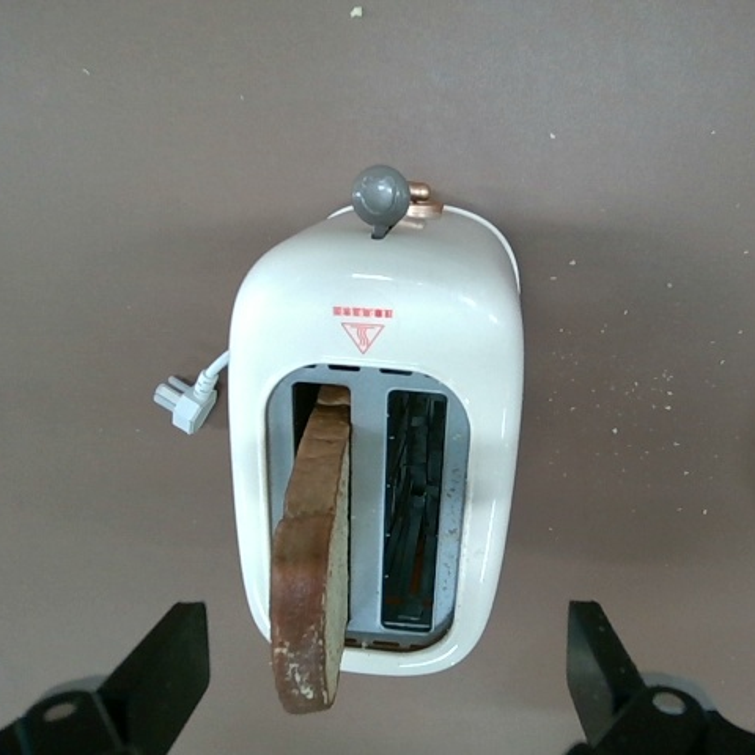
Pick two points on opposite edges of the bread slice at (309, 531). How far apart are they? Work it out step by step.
Actual size ≈ 11.7 cm
Opposite edges: (308, 711), (311, 413)
Size in pixels = √((311 - 308)² + (711 - 413)²) = 298 px
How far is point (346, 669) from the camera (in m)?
0.31
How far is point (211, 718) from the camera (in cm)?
56.1
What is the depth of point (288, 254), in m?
0.25
